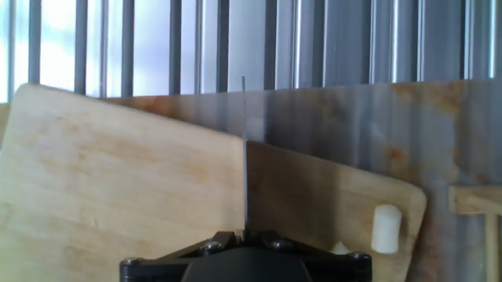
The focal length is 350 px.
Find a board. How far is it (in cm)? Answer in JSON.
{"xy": [316, 197], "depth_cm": 27.8}
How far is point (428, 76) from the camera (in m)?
0.294
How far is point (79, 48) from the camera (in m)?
0.301
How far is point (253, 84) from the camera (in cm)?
29.7
